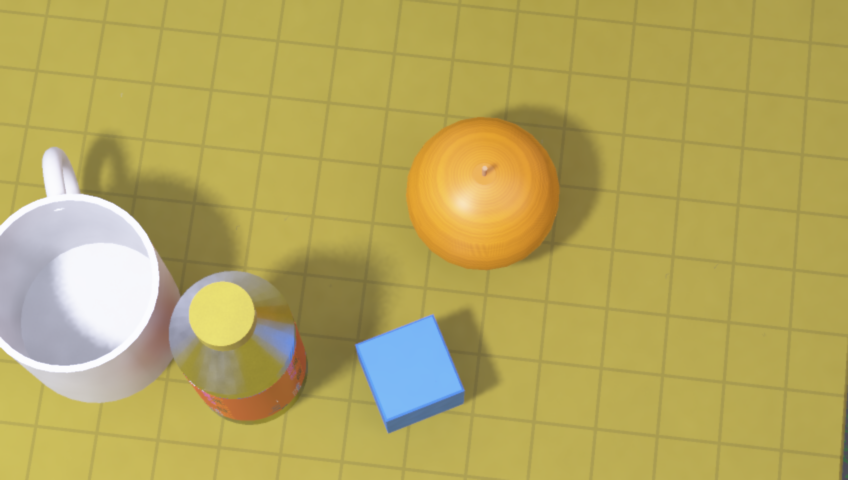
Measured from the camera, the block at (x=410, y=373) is 94.7 cm away.
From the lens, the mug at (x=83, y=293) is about 99.8 cm away.
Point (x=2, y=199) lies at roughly 101.5 cm from the camera.
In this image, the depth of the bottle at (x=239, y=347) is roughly 87.0 cm.
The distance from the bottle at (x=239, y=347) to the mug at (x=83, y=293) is 16.1 cm.
